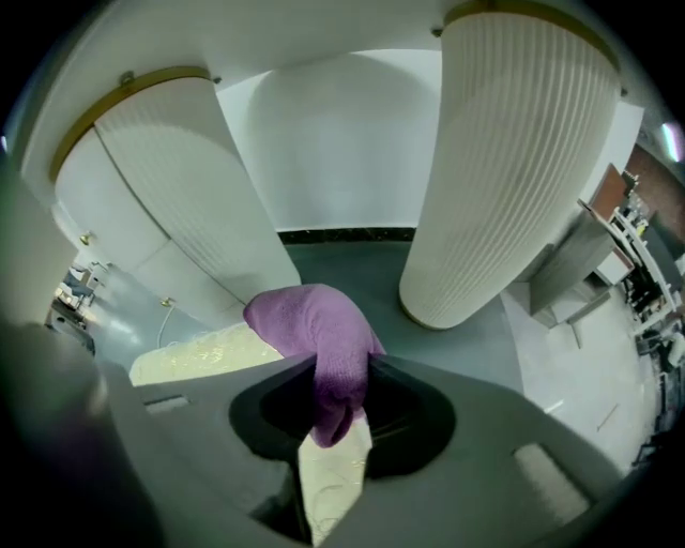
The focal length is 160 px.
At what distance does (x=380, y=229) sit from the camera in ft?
2.383

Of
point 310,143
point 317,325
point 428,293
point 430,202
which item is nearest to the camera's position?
point 317,325

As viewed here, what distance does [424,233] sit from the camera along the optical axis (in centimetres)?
34.7

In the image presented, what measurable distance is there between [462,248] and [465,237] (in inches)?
0.97

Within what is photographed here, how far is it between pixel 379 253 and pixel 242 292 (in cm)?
57.7

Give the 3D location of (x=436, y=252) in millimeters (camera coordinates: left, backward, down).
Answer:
(-204, -320, -46)

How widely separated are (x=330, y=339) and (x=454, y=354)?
0.570m

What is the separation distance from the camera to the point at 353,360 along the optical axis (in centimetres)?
9.2

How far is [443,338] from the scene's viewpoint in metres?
0.483

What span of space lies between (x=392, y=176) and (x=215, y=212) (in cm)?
55.4

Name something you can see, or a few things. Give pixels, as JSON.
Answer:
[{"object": "fluted column", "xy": [515, 161]}]

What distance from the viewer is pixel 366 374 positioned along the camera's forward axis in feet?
0.296

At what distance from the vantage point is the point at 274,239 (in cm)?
46.1

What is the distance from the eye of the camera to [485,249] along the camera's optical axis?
21.5 centimetres

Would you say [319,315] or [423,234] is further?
[423,234]

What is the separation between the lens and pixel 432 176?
10.81 inches

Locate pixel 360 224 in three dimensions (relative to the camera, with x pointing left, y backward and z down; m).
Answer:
(-0.083, -0.714, -0.224)

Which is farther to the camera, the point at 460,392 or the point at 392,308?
the point at 392,308
